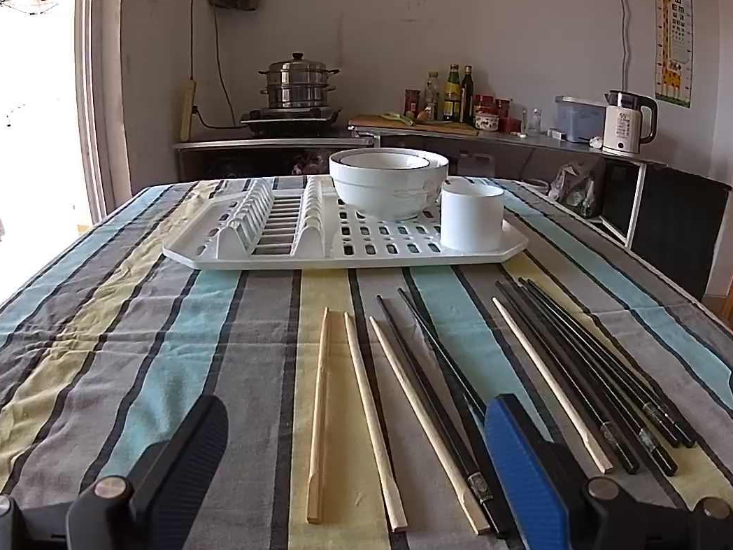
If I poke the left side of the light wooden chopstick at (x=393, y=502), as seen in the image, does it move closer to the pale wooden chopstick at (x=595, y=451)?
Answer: yes
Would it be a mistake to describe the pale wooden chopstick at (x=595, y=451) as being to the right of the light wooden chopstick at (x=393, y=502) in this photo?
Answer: no
